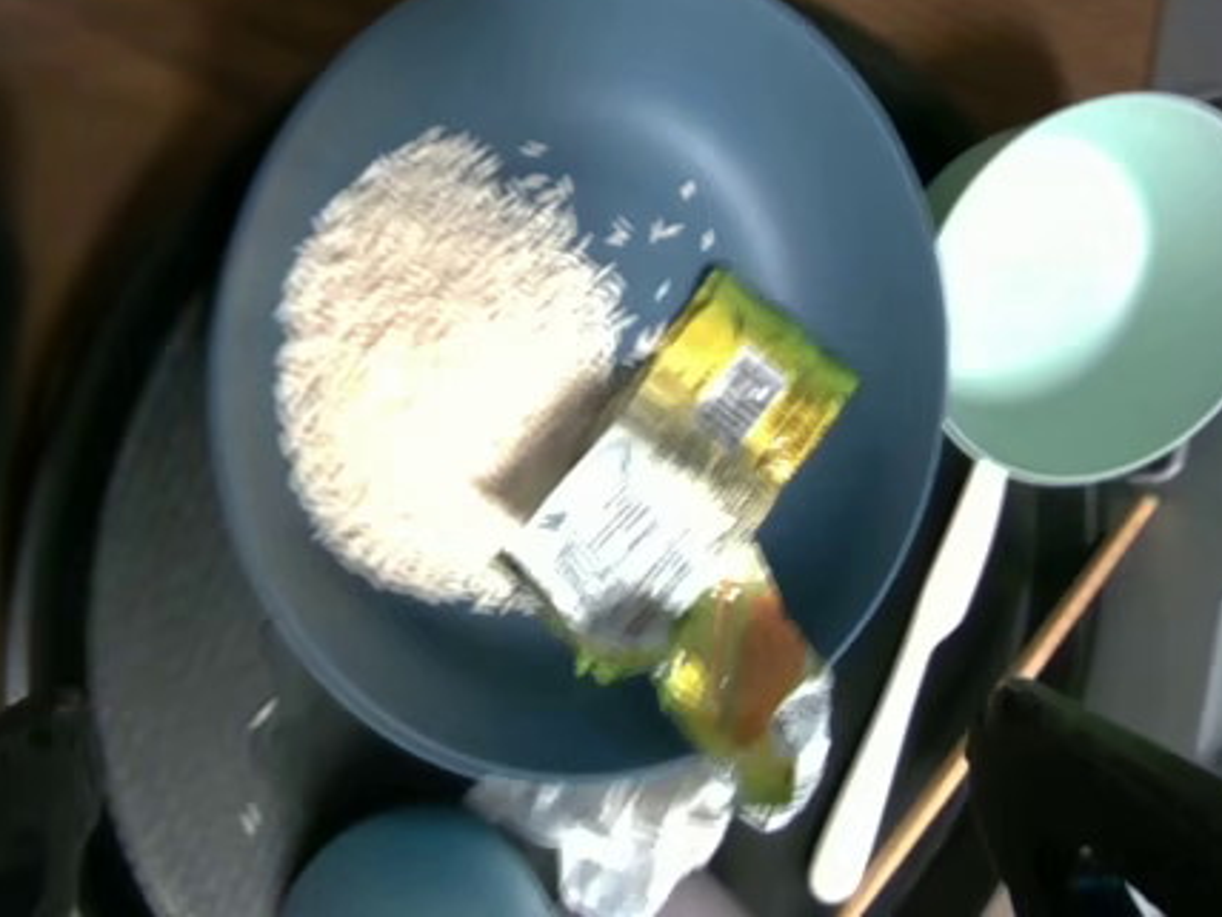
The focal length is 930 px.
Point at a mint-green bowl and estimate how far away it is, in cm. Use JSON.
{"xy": [1112, 212], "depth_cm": 31.0}
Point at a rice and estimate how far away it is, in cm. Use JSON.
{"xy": [452, 318], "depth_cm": 24.4}
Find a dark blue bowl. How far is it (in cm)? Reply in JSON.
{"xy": [603, 49], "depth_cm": 24.3}
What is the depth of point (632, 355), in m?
0.27
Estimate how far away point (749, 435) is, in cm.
27.2
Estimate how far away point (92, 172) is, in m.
0.22
